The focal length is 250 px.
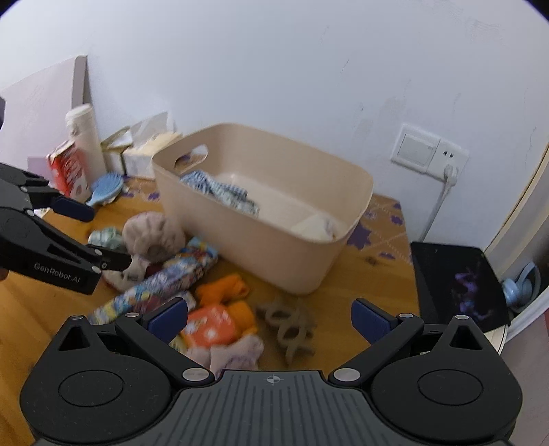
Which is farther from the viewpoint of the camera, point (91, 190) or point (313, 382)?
point (91, 190)

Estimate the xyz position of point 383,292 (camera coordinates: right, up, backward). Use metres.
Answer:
(0.160, -0.071, -0.312)

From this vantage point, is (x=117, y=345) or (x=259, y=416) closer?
(x=259, y=416)

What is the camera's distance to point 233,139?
0.403m

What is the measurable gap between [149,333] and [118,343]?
1.6 centimetres

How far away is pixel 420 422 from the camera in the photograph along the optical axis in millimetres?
34

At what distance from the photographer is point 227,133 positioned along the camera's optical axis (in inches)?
15.50

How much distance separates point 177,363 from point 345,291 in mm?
287

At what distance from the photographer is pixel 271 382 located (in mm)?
54

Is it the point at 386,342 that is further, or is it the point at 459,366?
the point at 386,342

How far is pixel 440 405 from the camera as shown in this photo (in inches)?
1.45

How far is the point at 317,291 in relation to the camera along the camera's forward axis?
1.025ft

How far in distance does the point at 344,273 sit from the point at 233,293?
15.5 cm

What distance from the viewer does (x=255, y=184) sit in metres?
0.428

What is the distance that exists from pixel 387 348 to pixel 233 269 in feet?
0.846

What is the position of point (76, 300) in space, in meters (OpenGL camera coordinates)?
(-0.256, -0.080, -0.261)

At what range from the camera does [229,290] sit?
27.3 cm
